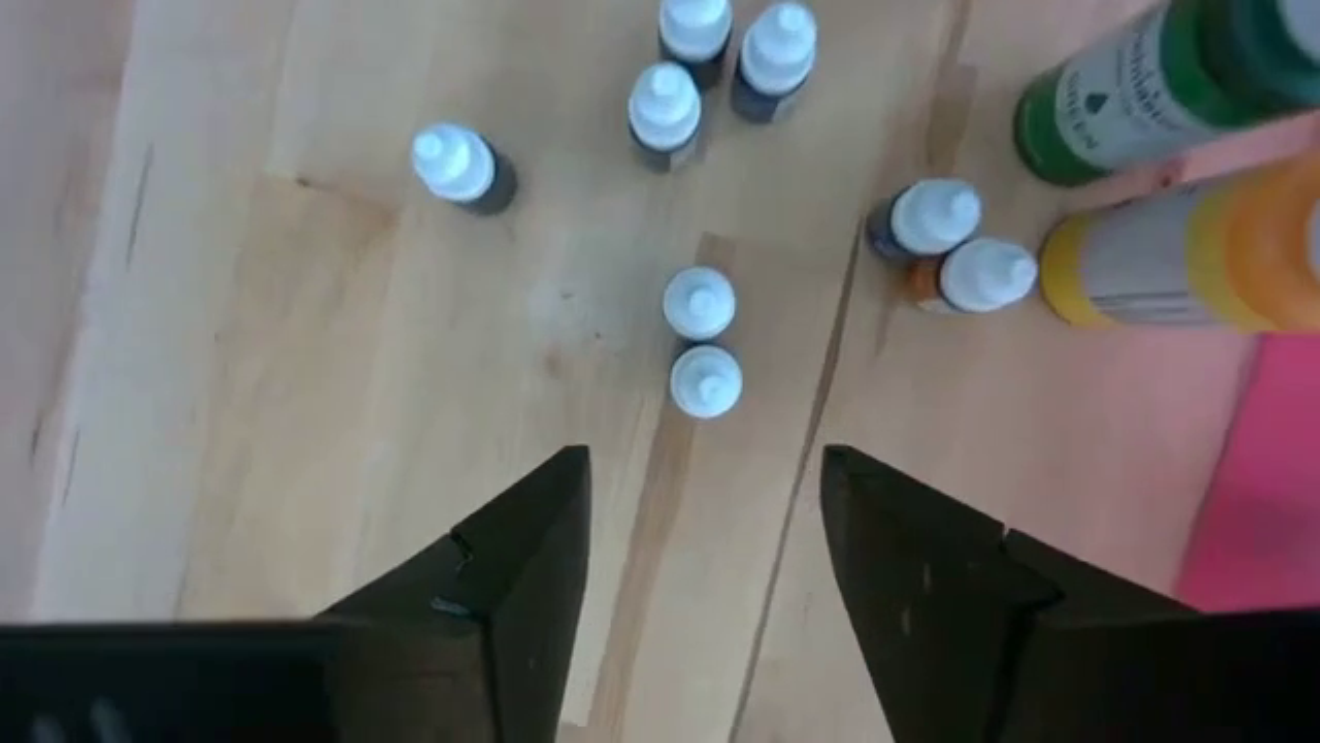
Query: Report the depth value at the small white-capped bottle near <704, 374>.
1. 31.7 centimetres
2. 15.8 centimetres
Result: 2
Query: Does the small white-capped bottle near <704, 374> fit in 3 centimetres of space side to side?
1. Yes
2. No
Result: 1
